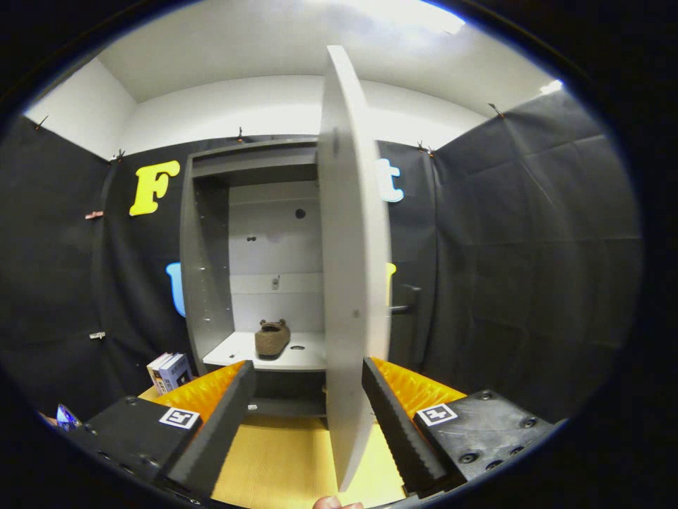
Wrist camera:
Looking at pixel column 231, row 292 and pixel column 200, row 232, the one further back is pixel column 231, row 292.
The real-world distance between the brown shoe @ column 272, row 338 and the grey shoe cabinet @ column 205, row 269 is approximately 29.2 cm.
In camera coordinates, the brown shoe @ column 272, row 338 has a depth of 56.0 cm.
